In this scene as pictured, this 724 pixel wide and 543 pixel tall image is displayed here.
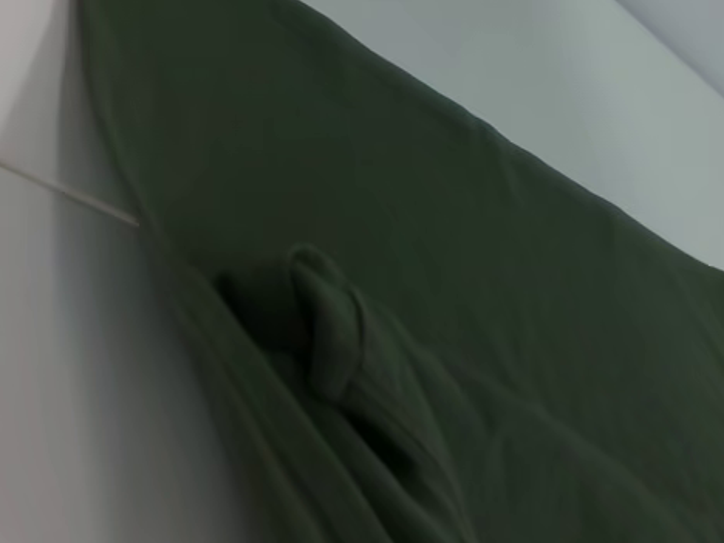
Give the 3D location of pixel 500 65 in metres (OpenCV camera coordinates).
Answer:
(0.093, -0.139, 0.634)

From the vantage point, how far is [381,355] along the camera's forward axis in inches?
14.28

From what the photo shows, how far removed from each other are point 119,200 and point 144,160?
0.024 meters

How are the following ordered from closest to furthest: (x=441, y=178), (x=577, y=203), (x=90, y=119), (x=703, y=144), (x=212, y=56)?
(x=90, y=119), (x=212, y=56), (x=441, y=178), (x=577, y=203), (x=703, y=144)

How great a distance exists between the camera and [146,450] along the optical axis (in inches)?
10.63

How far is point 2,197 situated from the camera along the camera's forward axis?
28.4 centimetres

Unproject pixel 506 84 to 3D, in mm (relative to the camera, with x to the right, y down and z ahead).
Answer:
(96, -124, 624)

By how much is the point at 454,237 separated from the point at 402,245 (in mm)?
45

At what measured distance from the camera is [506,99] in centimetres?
61.0

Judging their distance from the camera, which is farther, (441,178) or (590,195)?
(590,195)

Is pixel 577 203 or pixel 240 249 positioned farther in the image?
pixel 577 203

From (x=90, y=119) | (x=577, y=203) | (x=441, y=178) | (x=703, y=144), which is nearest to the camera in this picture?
(x=90, y=119)

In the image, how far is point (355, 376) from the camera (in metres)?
0.344

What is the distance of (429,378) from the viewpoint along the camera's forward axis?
0.383 m

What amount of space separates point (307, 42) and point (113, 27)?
116 mm

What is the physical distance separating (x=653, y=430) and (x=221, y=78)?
286 mm

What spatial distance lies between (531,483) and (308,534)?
132 mm

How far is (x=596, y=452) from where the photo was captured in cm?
44.4

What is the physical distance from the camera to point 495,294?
458 millimetres

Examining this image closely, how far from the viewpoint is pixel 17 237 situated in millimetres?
280

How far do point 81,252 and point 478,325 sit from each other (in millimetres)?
200

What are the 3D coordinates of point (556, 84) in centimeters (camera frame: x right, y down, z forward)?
(14.2, -13.8, 69.2)

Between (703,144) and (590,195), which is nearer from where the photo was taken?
(590,195)
